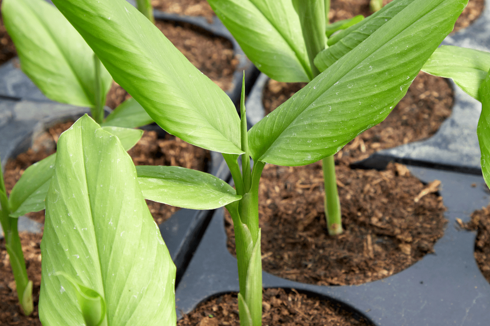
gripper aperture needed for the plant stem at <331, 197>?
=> Approx. 0.6 centimeters.
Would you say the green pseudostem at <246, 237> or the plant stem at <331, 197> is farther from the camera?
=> The plant stem.
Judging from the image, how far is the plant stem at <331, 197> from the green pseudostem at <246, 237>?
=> Approx. 8.5 centimeters.
